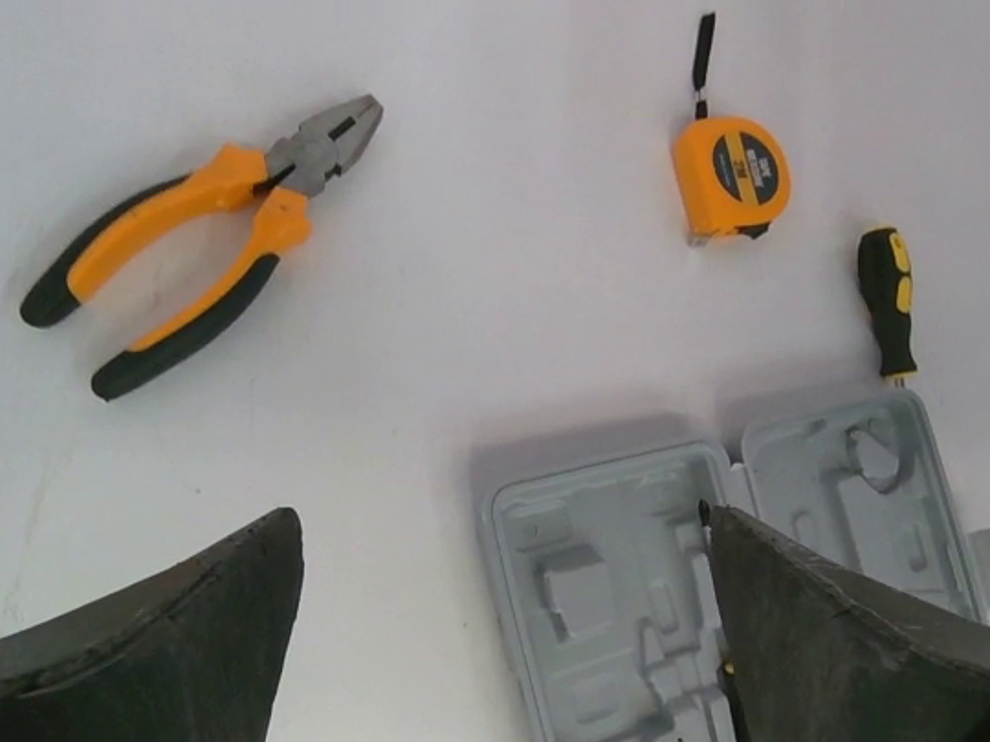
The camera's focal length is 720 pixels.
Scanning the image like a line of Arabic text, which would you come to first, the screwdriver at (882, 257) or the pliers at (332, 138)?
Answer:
the screwdriver
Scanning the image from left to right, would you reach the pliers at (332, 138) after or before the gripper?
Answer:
before
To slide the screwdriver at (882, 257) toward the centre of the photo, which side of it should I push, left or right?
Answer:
right
